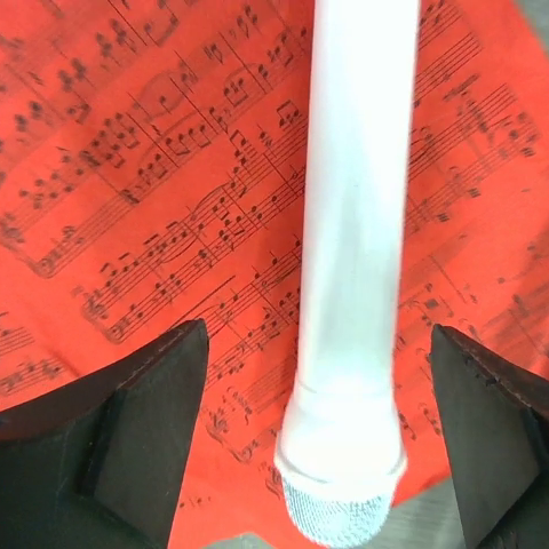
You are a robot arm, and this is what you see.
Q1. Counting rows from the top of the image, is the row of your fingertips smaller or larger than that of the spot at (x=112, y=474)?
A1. The row number is smaller for the fingertips.

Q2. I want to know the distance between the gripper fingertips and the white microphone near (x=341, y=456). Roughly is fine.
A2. The straight-line distance between the gripper tips and the white microphone near (x=341, y=456) is 47 millimeters.

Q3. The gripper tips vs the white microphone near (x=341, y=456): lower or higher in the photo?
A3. In the photo, the gripper tips appear higher than the white microphone near (x=341, y=456).

